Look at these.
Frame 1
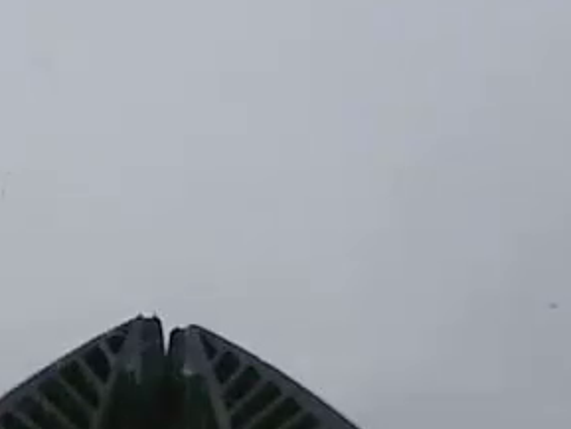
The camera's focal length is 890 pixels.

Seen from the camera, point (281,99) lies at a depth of 15.1 inches.
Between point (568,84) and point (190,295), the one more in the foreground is point (568,84).
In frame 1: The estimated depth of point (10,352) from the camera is 18.4 inches.
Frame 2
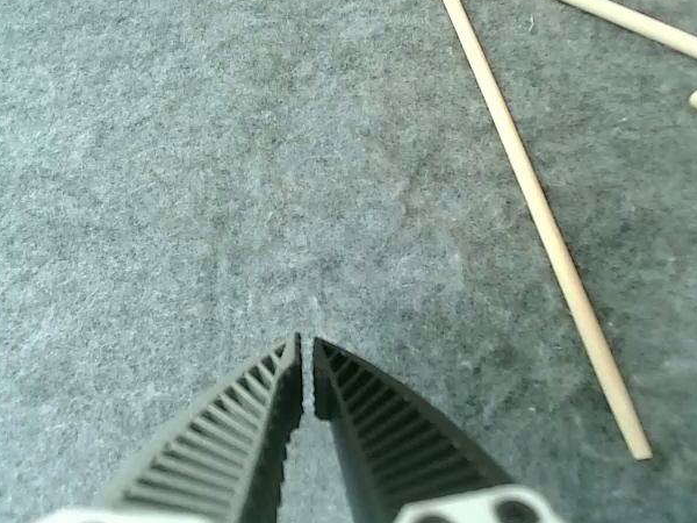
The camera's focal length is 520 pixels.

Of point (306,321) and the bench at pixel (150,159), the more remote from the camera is the bench at pixel (150,159).
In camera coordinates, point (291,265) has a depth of 7.0 inches.
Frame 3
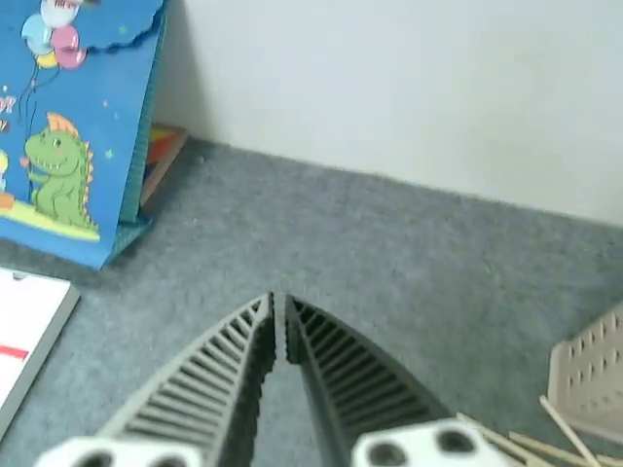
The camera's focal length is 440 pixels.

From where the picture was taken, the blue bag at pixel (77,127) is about 17.0 inches away.
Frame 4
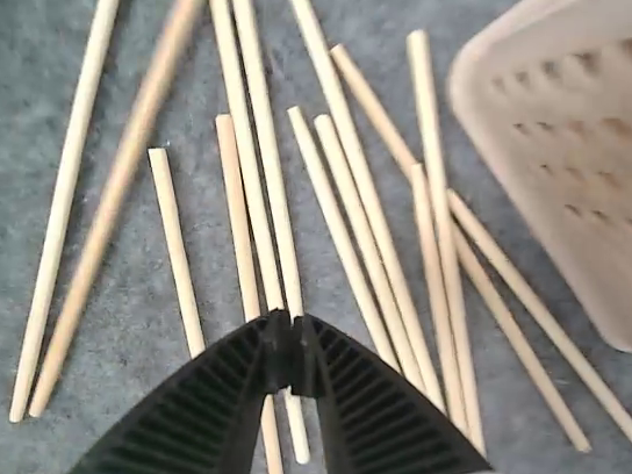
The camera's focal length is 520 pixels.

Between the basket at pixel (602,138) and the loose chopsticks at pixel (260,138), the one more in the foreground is the basket.
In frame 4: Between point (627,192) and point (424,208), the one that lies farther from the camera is point (424,208).
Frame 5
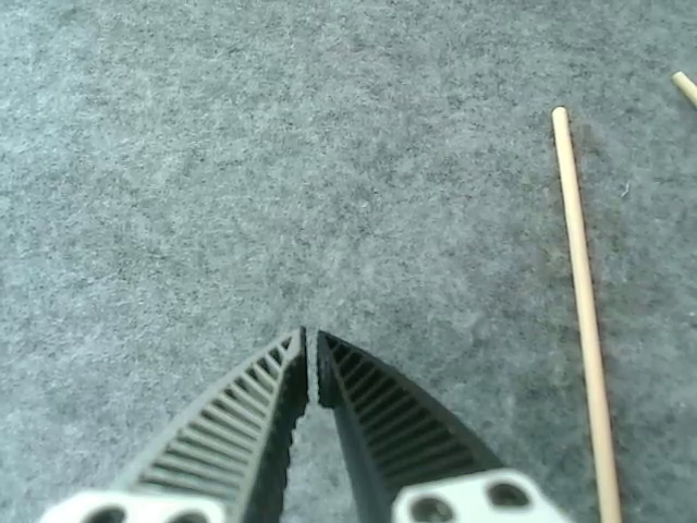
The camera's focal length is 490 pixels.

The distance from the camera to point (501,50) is 8.4 inches.
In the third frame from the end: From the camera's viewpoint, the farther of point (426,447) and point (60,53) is point (60,53).
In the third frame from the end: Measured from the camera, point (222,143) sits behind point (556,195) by 3.3 inches.
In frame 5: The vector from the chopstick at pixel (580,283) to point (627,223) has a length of 1.3 inches.
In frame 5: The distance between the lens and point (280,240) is 7.4 inches.
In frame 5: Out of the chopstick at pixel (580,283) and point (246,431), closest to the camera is point (246,431).
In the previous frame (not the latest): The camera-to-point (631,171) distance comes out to 4.6 inches.
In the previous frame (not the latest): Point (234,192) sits 7.3 inches from the camera.
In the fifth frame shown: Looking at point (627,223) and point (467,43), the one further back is point (467,43).
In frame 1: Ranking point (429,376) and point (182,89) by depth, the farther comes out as point (429,376).
